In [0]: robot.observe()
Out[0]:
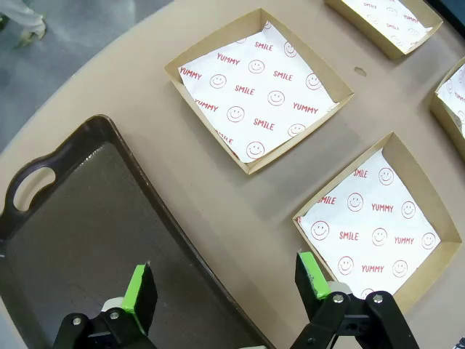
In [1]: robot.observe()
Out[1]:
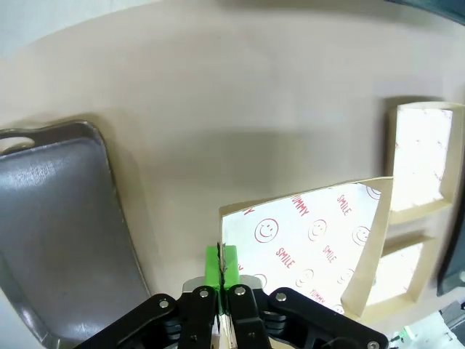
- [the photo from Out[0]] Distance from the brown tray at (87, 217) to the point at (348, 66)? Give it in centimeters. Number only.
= 34.1
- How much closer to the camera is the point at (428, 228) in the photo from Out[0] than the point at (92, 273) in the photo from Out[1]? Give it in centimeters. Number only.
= 8.0
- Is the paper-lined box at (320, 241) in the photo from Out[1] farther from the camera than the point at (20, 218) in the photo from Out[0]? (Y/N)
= N
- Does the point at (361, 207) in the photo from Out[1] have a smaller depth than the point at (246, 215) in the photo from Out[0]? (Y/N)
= Y
